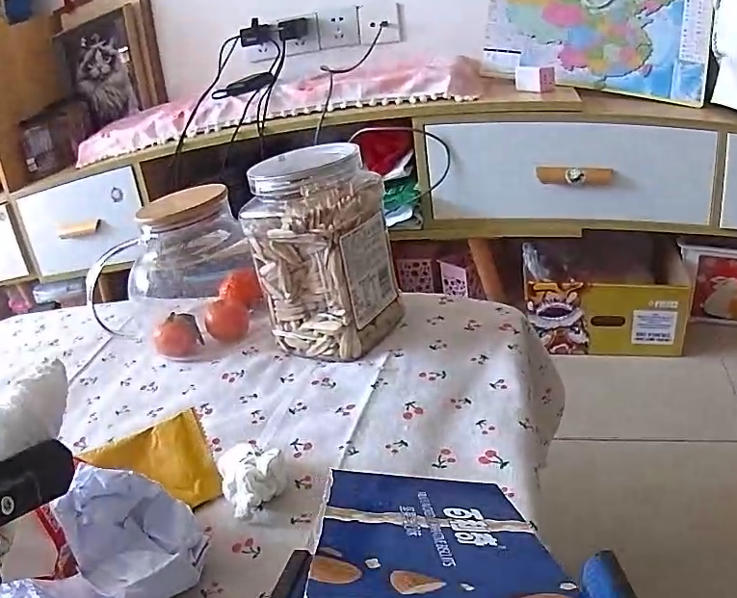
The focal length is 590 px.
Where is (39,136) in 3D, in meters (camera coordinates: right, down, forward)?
(-0.773, -0.414, 1.211)

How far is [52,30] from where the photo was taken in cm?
125.1

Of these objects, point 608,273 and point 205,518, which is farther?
point 608,273

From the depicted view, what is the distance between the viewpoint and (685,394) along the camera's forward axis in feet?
2.67

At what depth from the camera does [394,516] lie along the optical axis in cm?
13.8

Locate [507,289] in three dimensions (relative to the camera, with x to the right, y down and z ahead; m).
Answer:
(0.250, -0.021, 1.064)

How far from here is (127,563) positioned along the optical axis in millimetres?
260

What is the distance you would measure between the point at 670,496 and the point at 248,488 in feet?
1.89

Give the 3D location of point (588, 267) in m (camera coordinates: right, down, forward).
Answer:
(0.384, -0.065, 1.006)

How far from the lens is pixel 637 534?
60.7 centimetres

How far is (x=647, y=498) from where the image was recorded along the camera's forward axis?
2.141 ft

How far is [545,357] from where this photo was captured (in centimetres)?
54.4

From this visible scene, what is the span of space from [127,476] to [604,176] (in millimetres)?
838

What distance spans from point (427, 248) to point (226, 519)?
876mm

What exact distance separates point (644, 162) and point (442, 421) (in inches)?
27.01

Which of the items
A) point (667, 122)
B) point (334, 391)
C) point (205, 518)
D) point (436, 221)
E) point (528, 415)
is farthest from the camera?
point (436, 221)

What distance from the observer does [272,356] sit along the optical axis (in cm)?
47.4

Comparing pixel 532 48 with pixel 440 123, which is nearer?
pixel 440 123

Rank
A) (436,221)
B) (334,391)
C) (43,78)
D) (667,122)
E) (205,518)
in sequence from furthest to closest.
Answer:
(43,78) → (436,221) → (667,122) → (334,391) → (205,518)

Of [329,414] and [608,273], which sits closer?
[329,414]

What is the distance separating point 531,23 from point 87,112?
103.7 cm

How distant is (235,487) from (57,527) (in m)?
0.10

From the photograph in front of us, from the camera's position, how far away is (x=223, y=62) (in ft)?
3.91
